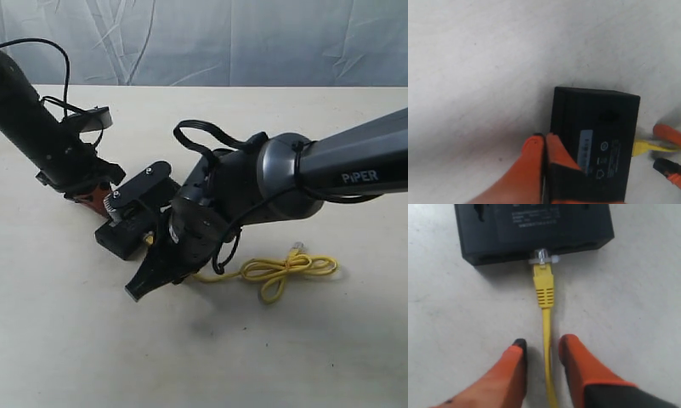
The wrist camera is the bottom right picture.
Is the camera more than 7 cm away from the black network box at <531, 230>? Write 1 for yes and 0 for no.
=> 1
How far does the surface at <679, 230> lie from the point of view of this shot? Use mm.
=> 149 mm
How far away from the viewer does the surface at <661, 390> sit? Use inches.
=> 5.5 in
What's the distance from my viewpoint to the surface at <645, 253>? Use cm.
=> 14.4 cm
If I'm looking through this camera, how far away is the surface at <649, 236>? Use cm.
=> 14.5 cm
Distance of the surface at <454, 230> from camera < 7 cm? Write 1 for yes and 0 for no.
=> 0
